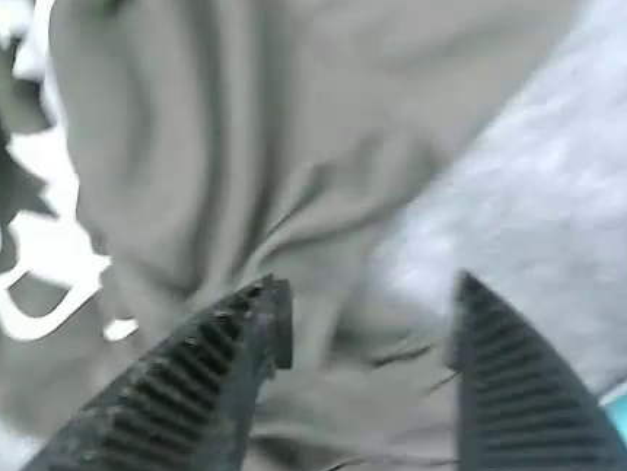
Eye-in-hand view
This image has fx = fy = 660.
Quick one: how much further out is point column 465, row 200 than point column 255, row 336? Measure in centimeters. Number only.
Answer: 8.6
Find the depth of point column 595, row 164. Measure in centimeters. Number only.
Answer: 20.2
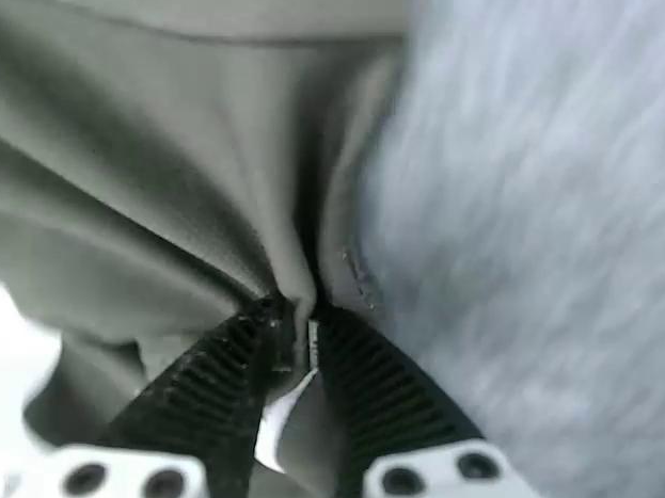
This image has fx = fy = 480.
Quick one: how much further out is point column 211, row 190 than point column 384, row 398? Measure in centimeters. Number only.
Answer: 2.6
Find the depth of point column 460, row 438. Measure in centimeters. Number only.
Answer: 8.5
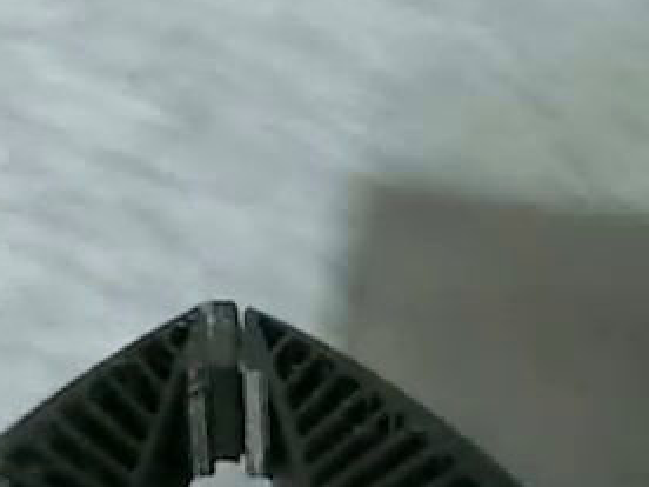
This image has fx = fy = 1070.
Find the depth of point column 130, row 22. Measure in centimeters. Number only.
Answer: 18.4
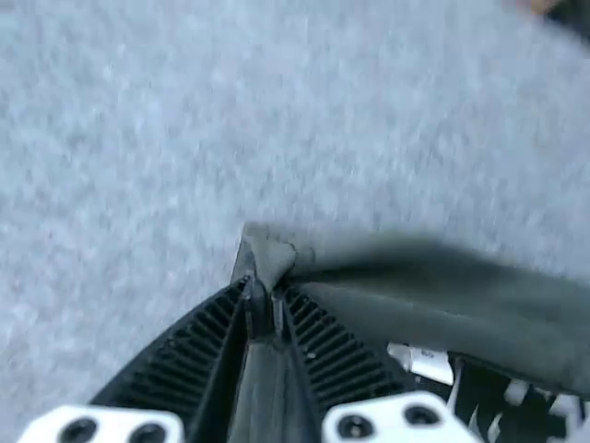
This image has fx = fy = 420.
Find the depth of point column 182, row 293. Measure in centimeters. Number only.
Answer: 21.5
